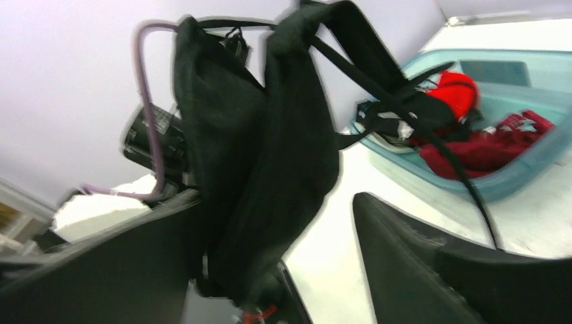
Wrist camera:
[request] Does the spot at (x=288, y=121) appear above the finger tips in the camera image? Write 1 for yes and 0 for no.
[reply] 1.
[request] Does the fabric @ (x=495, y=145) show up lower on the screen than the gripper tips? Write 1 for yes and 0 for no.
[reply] 0.
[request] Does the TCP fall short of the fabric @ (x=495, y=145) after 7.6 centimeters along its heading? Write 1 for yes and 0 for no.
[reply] 1
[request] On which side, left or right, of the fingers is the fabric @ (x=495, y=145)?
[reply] That's right.
